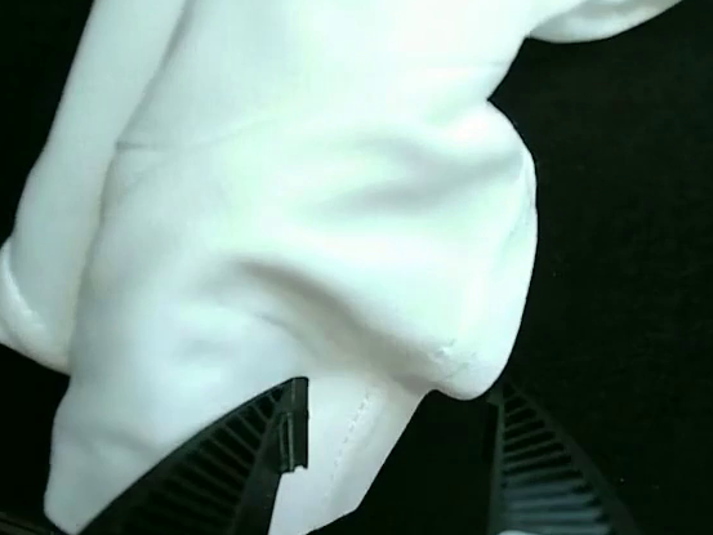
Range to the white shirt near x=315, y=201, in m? About 0.127 meters.
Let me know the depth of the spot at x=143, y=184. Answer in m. About 0.129 meters.
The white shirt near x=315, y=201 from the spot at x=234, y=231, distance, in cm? About 1.9 centimeters.
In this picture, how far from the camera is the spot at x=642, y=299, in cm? About 14.8 centimeters.
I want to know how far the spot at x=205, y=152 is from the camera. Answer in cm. About 12.6 centimeters.
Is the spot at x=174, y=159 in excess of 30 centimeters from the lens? Nope.
